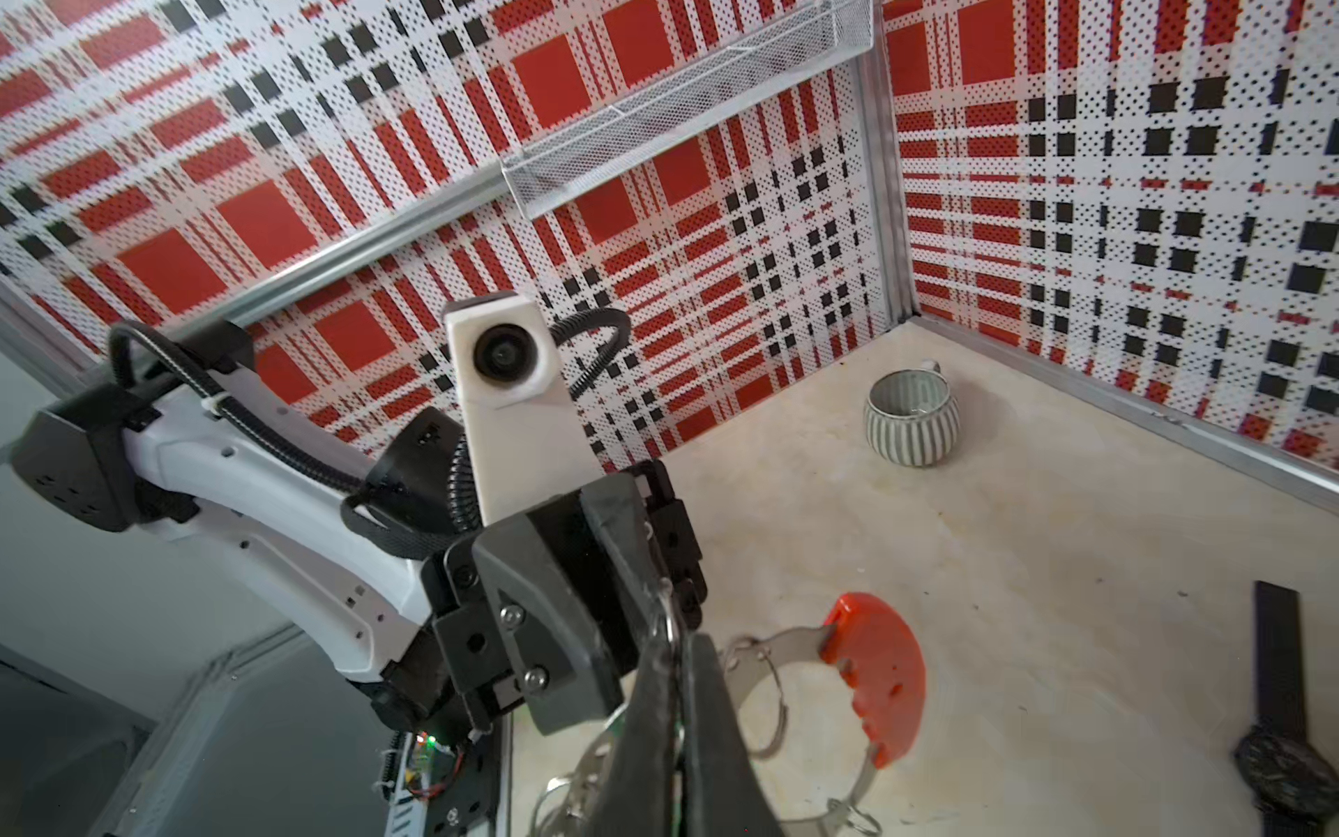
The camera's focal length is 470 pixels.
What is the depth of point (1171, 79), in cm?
38.3
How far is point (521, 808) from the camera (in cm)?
42.9
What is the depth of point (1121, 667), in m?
0.340
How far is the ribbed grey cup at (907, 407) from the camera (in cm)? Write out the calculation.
Real size ≈ 10.8 cm
Opposite edges: (894, 372), (928, 464)
Size in the image = √((928 − 894)² + (464 − 372)²) = 98 px
Distance = focal length × real size / size in the image = 470 × 10.8 / 98 = 51.8 cm
